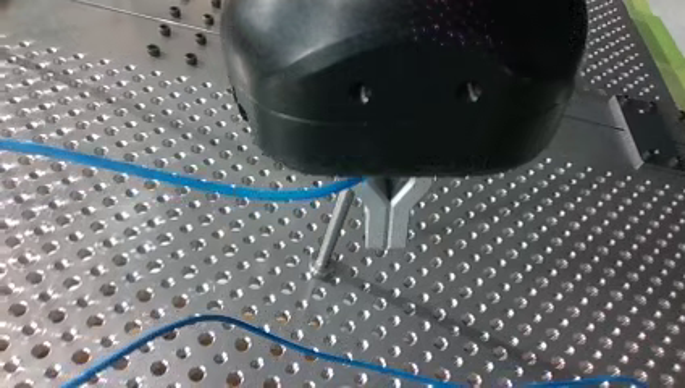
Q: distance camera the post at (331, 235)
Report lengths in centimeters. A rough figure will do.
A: 29cm
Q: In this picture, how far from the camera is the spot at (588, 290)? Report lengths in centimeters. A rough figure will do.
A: 37cm
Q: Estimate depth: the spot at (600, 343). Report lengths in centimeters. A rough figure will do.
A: 34cm
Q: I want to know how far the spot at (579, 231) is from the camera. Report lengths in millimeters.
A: 395mm
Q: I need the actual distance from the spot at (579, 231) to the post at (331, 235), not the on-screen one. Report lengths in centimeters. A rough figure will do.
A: 22cm
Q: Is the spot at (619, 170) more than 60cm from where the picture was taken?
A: no
